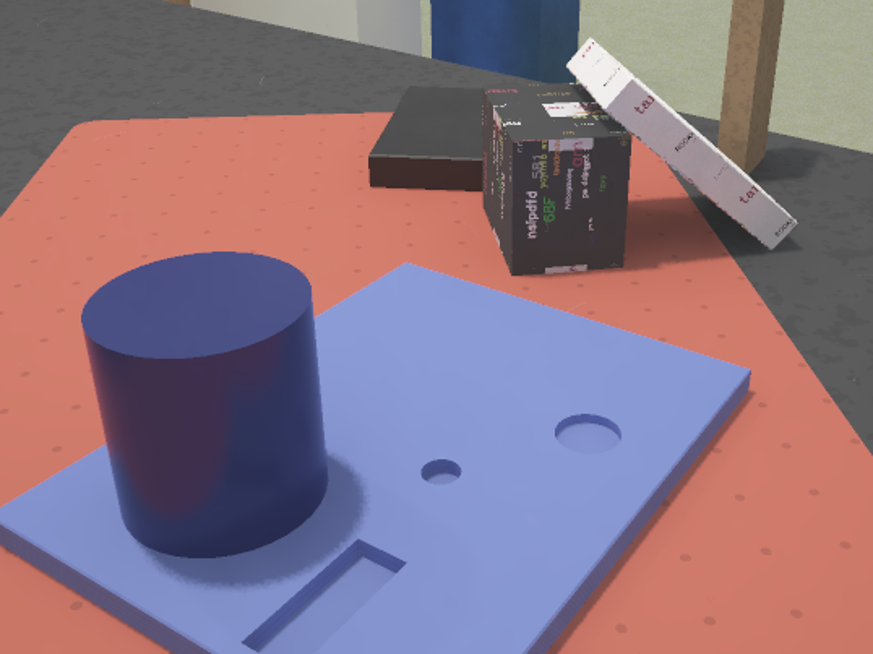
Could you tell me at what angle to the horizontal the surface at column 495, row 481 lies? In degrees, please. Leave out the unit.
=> 0
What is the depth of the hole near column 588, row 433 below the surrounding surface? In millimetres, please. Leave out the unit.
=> 3
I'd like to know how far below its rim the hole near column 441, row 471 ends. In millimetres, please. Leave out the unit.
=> 5
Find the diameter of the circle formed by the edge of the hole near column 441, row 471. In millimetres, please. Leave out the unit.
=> 11
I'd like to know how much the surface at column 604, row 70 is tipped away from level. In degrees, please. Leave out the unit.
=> 49
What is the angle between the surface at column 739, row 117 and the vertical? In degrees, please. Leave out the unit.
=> 0
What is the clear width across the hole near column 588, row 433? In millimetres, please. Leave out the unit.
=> 19
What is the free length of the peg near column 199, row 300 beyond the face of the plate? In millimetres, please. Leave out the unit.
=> 55
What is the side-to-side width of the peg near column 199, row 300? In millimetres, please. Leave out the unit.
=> 52
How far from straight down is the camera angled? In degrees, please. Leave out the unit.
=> 60
